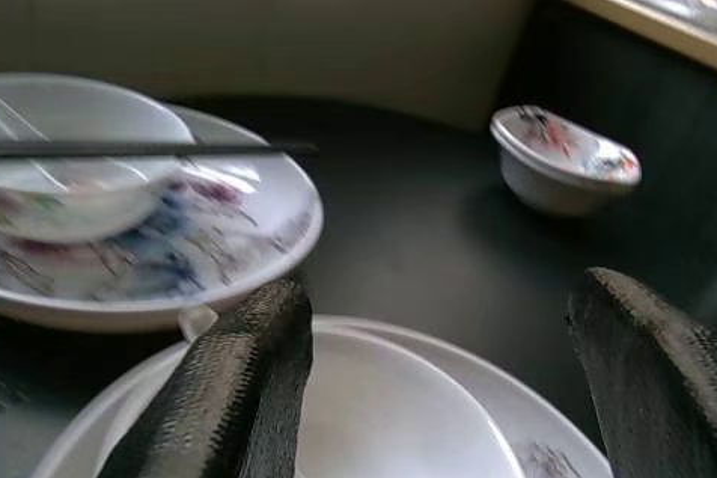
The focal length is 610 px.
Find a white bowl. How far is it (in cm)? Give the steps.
Pixel: (570, 172)
Edges: (494, 138), (620, 196)
Apparent size = √((620 - 494)² + (196 - 138)²) = 139 px
Actual size ≈ 11.1 cm
Depth = focal length · actual size / apparent size = 610 · 11.1 / 139 = 48.7 cm
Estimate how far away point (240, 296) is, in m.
0.28
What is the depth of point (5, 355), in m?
0.25
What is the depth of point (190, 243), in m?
0.34
